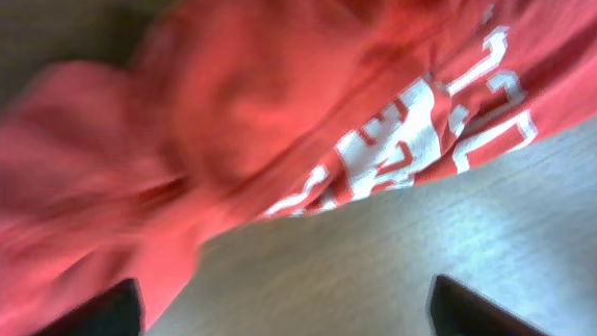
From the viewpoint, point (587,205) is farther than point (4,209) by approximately seventy-nine millimetres.
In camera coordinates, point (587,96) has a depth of two hundred fifteen millimetres.
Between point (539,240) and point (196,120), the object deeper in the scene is point (539,240).
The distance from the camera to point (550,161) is two hundred twenty-five millimetres.
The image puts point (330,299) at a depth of two hundred seventeen millimetres.
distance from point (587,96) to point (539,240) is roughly ninety-eight millimetres
